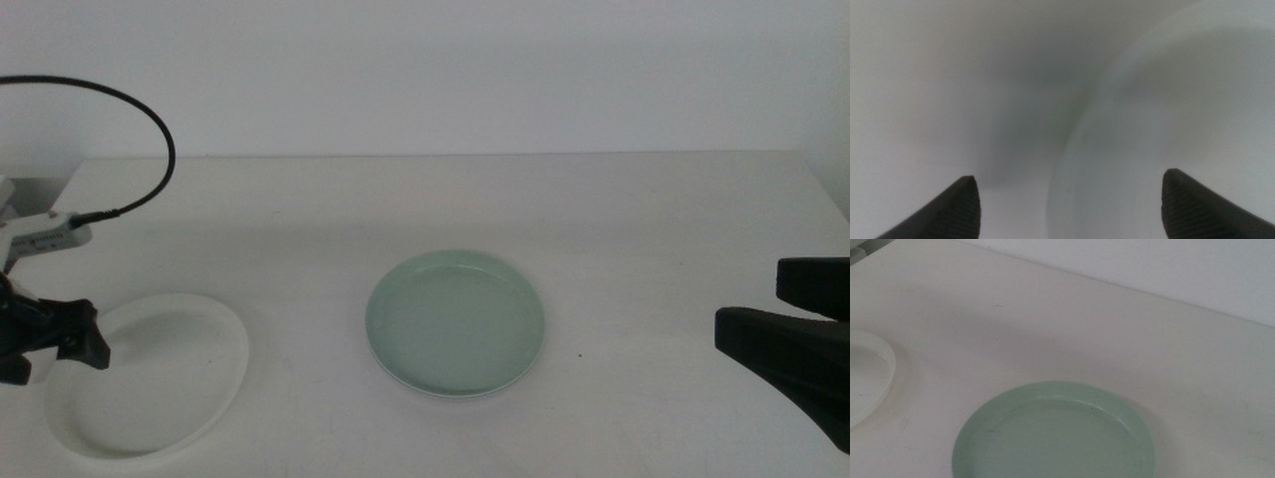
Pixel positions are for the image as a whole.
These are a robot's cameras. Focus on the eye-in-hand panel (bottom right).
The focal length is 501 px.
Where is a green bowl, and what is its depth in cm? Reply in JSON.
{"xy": [1052, 458], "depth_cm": 47.8}
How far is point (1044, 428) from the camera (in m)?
0.51
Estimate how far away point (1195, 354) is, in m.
0.55
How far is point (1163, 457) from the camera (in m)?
0.46
